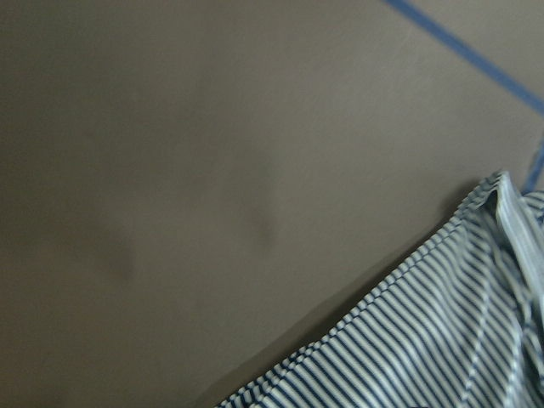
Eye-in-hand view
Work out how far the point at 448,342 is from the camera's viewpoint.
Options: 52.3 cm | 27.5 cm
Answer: 27.5 cm
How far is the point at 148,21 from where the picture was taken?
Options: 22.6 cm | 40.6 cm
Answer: 22.6 cm
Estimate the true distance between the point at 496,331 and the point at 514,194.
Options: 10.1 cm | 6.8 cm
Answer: 10.1 cm
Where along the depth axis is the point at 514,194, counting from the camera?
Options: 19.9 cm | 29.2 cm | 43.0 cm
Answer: 29.2 cm
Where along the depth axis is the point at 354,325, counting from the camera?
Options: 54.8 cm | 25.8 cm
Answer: 25.8 cm
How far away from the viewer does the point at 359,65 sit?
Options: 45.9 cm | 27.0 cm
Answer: 27.0 cm
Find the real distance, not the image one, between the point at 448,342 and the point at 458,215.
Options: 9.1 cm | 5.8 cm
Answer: 9.1 cm
